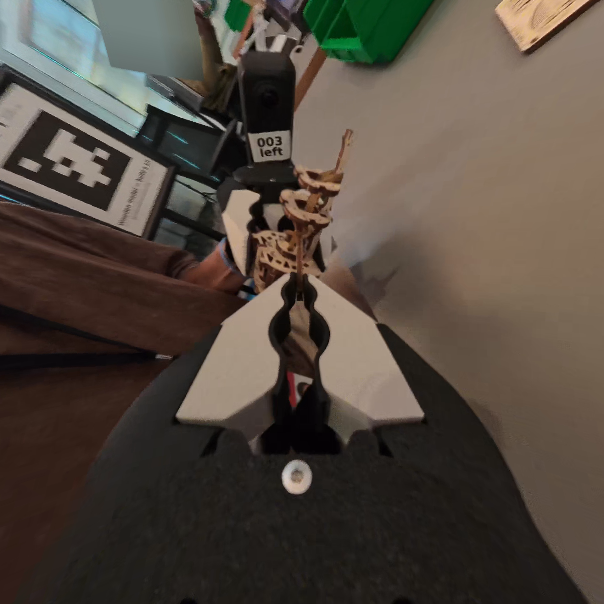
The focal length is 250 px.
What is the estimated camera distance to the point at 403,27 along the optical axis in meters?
0.342

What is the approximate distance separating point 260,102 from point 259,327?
21.2 cm

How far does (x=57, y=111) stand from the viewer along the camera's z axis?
1.627 ft

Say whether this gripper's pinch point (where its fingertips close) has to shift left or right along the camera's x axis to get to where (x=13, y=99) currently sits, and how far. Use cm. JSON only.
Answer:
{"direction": "left", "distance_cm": 52.2}

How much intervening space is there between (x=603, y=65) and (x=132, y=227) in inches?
26.29

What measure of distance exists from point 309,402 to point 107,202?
1.852 feet

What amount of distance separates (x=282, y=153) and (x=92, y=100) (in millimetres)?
5511

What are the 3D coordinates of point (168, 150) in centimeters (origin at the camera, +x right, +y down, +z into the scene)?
(-65.2, -73.6, 123.4)

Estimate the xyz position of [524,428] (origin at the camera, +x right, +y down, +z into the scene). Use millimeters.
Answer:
(131, 74, 149)

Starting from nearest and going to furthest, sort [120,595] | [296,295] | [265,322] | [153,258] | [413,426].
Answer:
1. [120,595]
2. [413,426]
3. [265,322]
4. [296,295]
5. [153,258]

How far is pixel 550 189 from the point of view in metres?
0.174

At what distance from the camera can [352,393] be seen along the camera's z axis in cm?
7.0

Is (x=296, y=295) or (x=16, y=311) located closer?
(x=296, y=295)

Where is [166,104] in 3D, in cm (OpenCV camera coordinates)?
(-202.2, -294.2, 378.3)

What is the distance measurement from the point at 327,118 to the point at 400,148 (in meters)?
0.258

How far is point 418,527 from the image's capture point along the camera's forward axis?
43mm

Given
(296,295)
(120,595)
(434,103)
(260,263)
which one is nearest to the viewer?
(120,595)

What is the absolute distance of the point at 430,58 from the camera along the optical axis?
0.308m

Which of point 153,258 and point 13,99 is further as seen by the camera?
point 13,99

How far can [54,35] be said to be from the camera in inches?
133.39

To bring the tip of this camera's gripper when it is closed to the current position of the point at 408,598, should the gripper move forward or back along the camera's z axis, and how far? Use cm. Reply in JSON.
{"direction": "back", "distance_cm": 11.6}

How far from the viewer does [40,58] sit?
3.441 metres

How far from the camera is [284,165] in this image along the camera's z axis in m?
0.258

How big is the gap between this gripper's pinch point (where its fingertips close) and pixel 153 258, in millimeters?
363

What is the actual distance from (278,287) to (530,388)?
16.3 centimetres

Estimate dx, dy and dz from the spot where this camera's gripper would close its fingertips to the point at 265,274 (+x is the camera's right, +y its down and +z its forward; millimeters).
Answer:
(-24, -3, 15)

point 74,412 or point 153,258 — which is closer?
point 74,412
